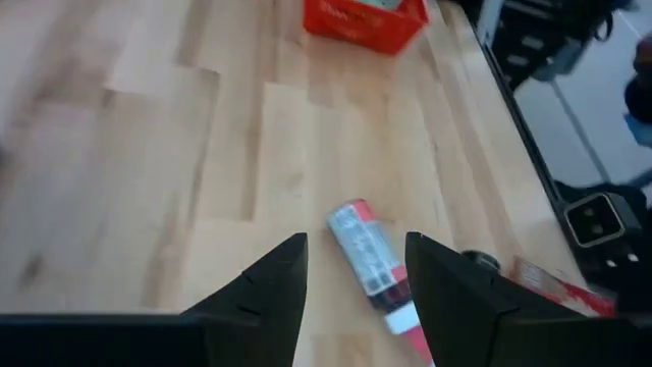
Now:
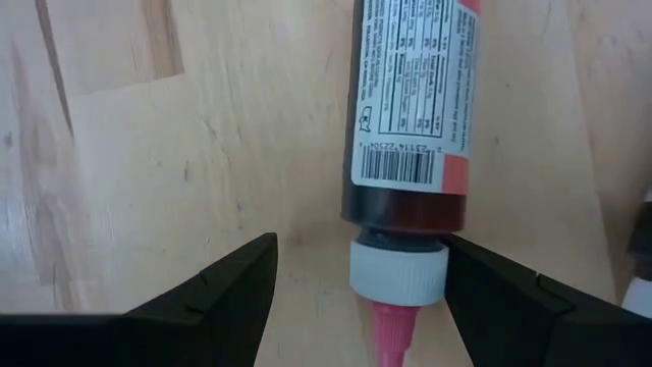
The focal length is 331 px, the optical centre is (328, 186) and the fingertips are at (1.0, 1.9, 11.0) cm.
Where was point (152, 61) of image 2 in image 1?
[241, 206]
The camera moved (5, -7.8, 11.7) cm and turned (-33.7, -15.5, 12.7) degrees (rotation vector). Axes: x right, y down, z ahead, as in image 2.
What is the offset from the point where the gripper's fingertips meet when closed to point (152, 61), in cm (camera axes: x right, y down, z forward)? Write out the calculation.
Match in image 1: (241, 206)
Lens distortion: small
Without the rotation = (241, 206) rotated by (33.7, 15.5, -12.7) degrees = (312, 8)
Disparity in x = 312 − 152 = 160 px
Pixels from centre = 312 − 328 = -16 px
Depth = (focal length × move right − pixels from centre × move ahead) / disparity = (331 × 5 − (-16) × 11.7) / 160 = (1655 − (-187.2)) / 160 = 1842.2 / 160 = 11.5 cm
Right of the camera = (x − centre x) × depth / focal length = (152 − 328) × 11.5 / 331 = -6.1 cm
Down from the camera = (y − centre y) × depth / focal length = (61 − 186) × 11.5 / 331 = -4.3 cm
From the fingertips = (right, down, depth) − fingertips = (-6.1, -4.3, 11.5) − (1.0, 1.9, 11.0) = (-7.1, -6.2, 0.5) cm
Between the fingers? no
